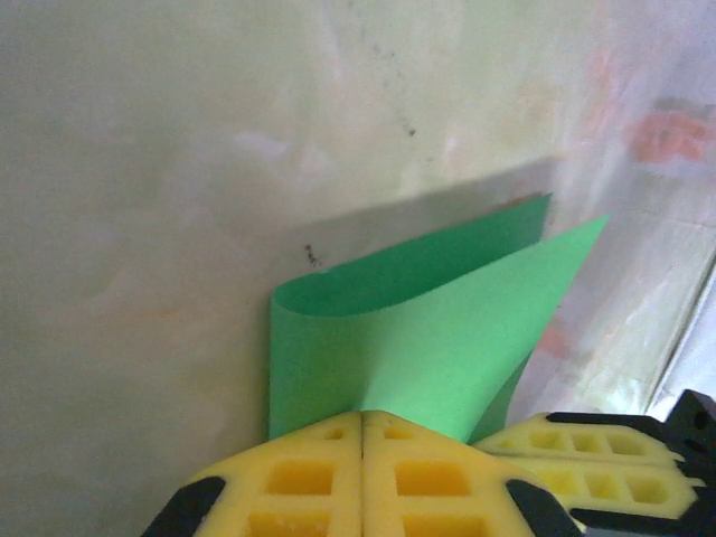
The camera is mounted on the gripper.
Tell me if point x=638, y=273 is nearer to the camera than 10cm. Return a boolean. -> False
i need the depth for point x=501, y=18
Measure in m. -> About 0.089m.
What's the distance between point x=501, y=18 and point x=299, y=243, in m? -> About 0.063m.
